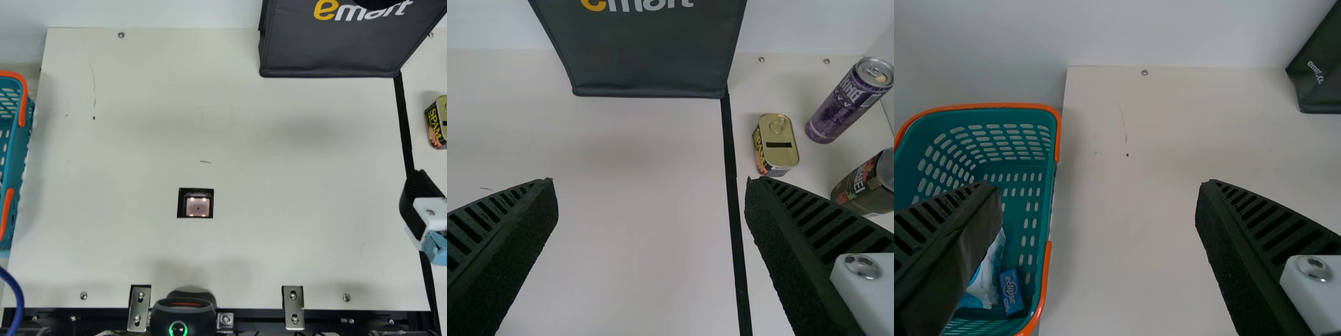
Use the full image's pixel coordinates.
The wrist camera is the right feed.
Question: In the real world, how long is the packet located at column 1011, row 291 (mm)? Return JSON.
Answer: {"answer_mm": 77}

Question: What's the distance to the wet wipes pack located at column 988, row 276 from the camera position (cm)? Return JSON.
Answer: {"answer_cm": 49.3}

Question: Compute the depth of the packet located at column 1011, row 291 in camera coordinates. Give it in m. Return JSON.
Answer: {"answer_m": 0.504}

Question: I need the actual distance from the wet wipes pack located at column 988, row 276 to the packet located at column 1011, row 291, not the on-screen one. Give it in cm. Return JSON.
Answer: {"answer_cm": 5.1}

